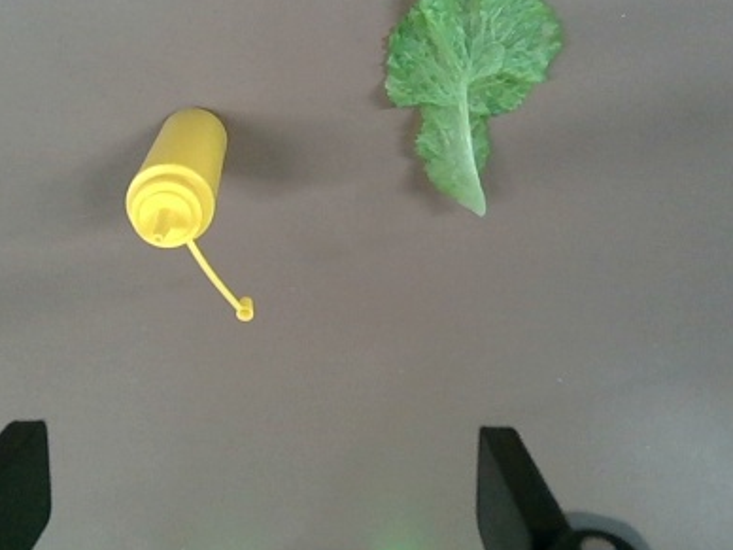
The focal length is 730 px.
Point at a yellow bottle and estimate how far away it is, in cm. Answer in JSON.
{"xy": [172, 191], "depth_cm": 38.4}
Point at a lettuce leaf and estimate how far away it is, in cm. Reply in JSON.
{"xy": [478, 40], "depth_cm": 49.7}
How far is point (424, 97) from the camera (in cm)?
51.2
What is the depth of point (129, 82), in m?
0.51
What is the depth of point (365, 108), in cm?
52.8
